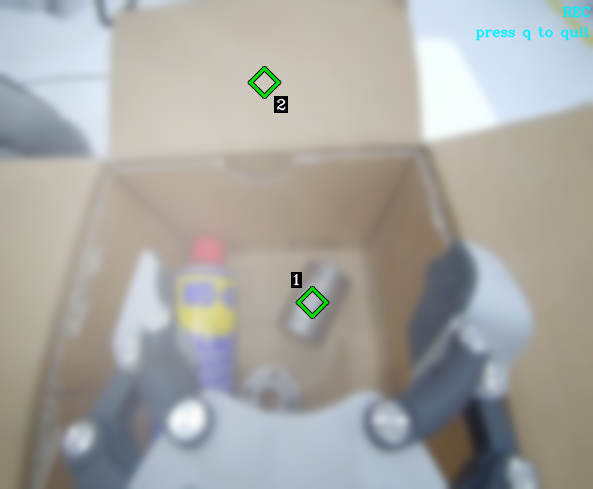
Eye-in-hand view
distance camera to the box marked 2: 18.0 cm
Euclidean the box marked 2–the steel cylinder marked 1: 18.2 cm
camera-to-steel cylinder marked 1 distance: 24.6 cm
